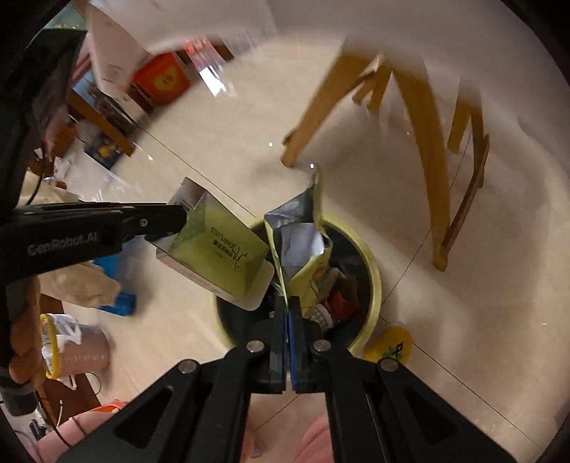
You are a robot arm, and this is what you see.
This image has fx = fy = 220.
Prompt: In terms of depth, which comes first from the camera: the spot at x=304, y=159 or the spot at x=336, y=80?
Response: spot at x=336, y=80

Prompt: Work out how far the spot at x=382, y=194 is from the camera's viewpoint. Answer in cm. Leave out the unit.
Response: 52.5

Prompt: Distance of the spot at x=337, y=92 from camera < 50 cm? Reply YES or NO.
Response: YES

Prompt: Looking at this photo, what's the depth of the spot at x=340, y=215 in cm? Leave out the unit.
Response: 53.8

